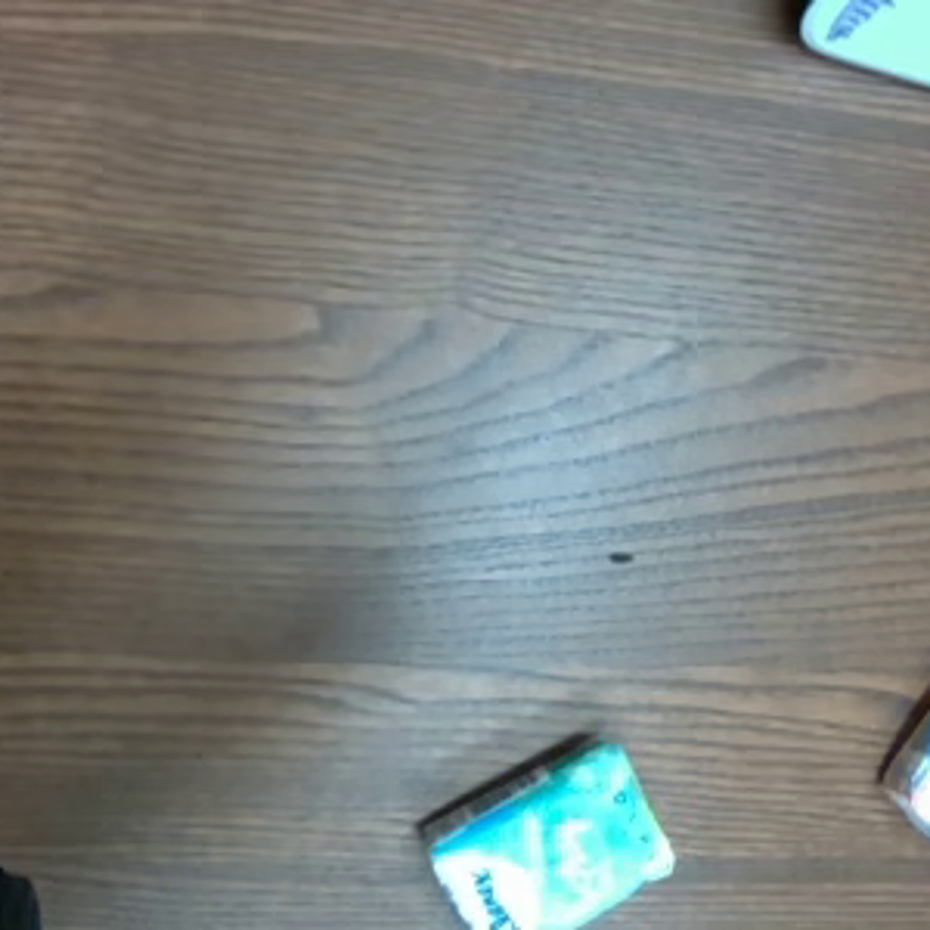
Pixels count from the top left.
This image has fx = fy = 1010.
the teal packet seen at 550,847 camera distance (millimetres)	341
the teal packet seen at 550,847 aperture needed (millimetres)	72
